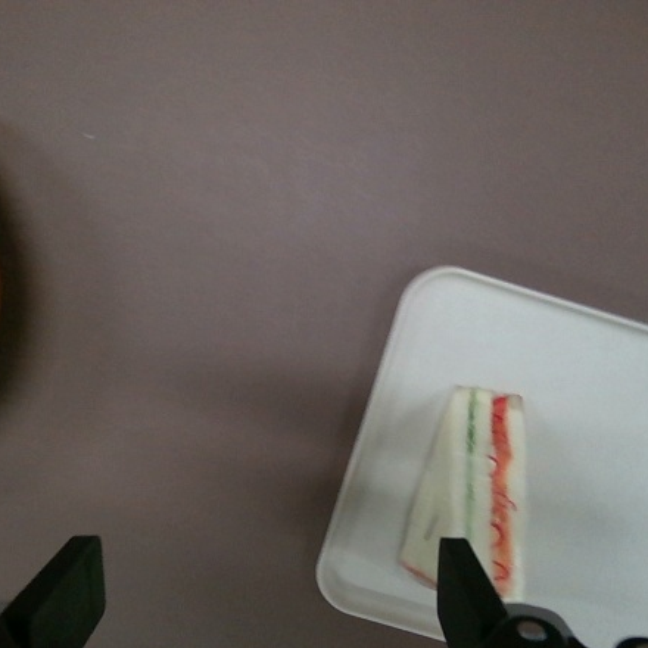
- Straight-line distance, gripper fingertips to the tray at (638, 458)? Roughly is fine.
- around 344 millimetres
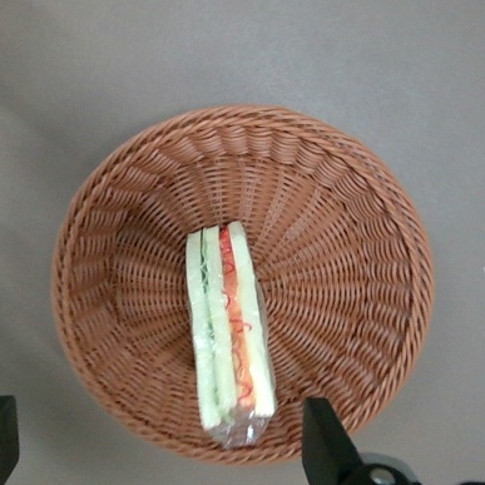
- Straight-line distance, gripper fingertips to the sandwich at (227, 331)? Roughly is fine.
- around 182 millimetres
